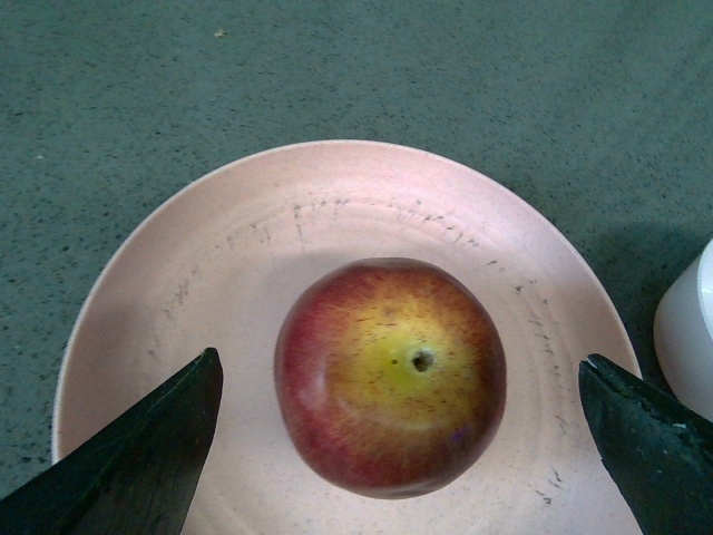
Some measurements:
**Question:** am I lined up on the apple to within 2.7 cm
**Answer:** yes

**Question:** How much further along its pointing direction must the tool tip go to reach the level of the apple?
**Answer:** 1.9 cm

**Question:** How far ahead of the fingertips, along the approach axis, is the bowl near x=684, y=312?
**Answer:** 8.2 cm

**Question:** Could you tell me how far to the left or right the bowl near x=684, y=312 is from the fingers?
**Answer:** right 13.6 cm

